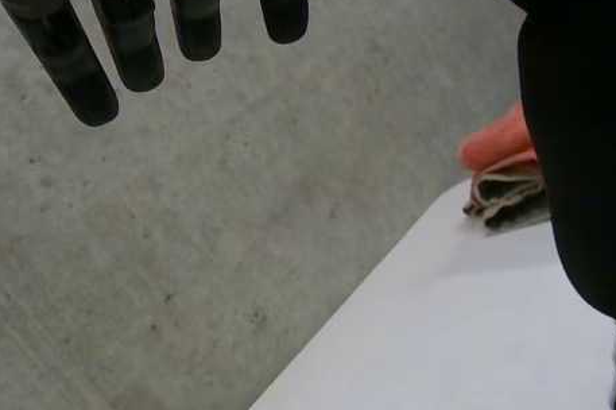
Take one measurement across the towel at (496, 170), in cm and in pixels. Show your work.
Actual size ≈ 11.5 cm
Edges: (486, 128), (511, 226)
Size in the image = √((511 - 486)² + (226 - 128)²) = 101 px
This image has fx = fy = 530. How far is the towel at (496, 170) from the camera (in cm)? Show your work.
Depth = focal length · actual size / size in the image = 530 · 11.5 / 101 = 60.3 cm
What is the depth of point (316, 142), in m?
0.804
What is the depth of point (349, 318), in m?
0.683
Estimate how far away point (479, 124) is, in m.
1.045
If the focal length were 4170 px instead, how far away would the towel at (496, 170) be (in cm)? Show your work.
Depth = focal length · actual size / size in the image = 4170 · 11.5 / 101 = 474.8 cm
